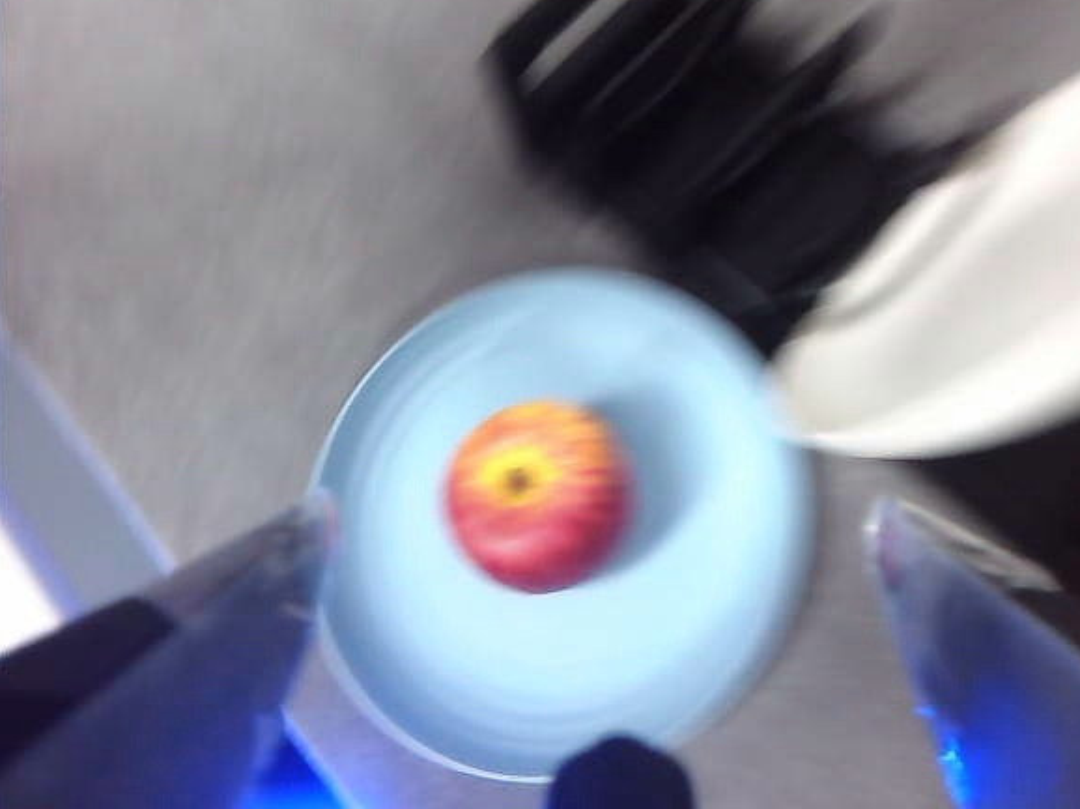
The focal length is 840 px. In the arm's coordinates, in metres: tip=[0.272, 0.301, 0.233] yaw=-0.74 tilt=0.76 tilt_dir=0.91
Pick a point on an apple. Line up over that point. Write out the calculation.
Apple: pixel (537, 492)
Where the gripper would land: (645, 631)
Offset right in the image ~ -0.035 m
Offset up in the image ~ 0.040 m
Image right, in the arm's axes = (cos(yaw), sin(yaw)) = (cos(-0.74), sin(-0.74)) = (0.738, -0.674)
Image up, in the arm's axes = (-sin(yaw), cos(yaw)) = (0.674, 0.738)
Move = offset right * image right + offset up * image up = -0.035 * (0.738, -0.674) + 0.040 * (0.674, 0.738) = (0.001, 0.053) m
New position = tip + move = (0.272, 0.301) + (0.001, 0.053) = (0.273, 0.354) m
Distance to move = sqrt(0.001**2 + 0.053**2) = 0.053 m
Lined up to begin with (within 0.02 m)? 0.053 >= 0.02, so no
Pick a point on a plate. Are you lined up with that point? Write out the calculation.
Plate: pixel (722, 568)
Where the gripper would land: (645, 631)
Offset right in the image ~ 0.031 m
Offset up in the image ~ 0.023 m
Image right, in the arm's axes = (cos(yaw), sin(yaw)) = (cos(-0.74), sin(-0.74)) = (0.738, -0.674)
Image up, in the arm's axes = (-sin(yaw), cos(yaw)) = (0.674, 0.738)
Move = offset right * image right + offset up * image up = 0.031 * (0.738, -0.674) + 0.023 * (0.674, 0.738) = (0.038, -0.004) m
New position = tip + move = (0.272, 0.301) + (0.038, -0.004) = (0.310, 0.297) m
Distance to move = sqrt(0.038**2 + (-0.004)**2) = 0.038 m
Lined up (within 0.02 m)? 0.038 >= 0.02, so no
